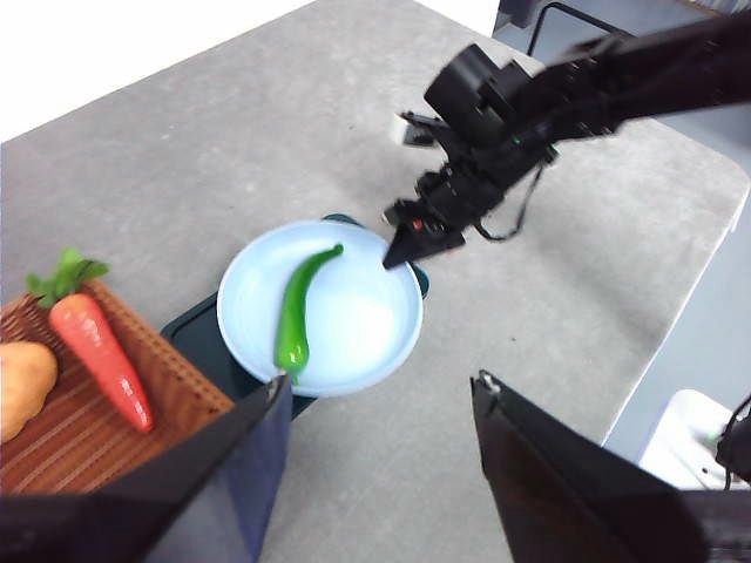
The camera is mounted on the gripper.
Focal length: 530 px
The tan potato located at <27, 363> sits 453 millimetres from the camera.
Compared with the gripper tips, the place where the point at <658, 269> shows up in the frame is higher.
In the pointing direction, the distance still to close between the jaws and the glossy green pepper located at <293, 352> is 312 millimetres.
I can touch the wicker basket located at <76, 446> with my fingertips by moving 265 millimetres to the left, 223 millimetres down and 268 millimetres forward.
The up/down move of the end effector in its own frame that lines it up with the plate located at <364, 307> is 143 millimetres down.
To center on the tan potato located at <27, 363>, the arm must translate left.
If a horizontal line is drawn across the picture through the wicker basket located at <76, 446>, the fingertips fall above it.
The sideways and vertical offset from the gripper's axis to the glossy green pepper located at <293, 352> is 81 millimetres to the left and 156 millimetres down.
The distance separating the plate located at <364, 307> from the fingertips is 411 millimetres.
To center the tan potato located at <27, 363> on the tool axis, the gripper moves 302 millimetres to the left and 151 millimetres down.
